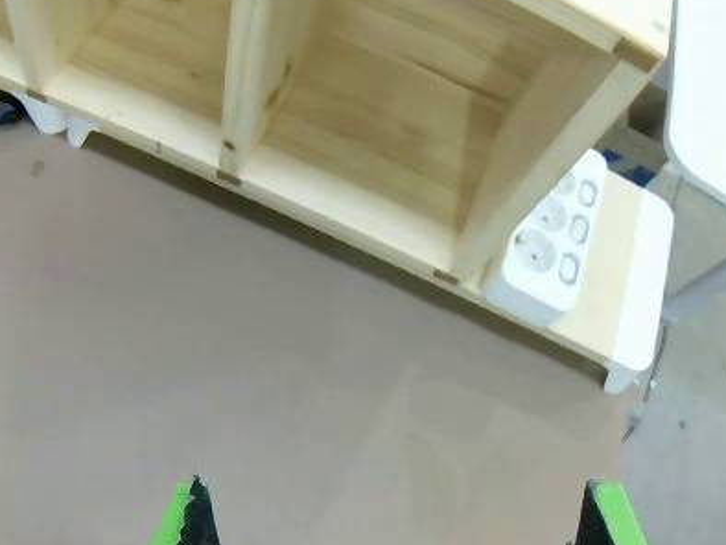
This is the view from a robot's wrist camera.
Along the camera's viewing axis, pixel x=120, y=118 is 513 millimeters out.
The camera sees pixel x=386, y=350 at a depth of 559 millimeters.
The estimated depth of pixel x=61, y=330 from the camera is 502 millimeters.
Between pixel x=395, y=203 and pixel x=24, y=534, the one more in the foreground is pixel x=24, y=534.
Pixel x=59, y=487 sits 452 millimeters from the camera.
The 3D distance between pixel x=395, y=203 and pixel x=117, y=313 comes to 244 millimeters.
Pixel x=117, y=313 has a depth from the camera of 518 millimeters.
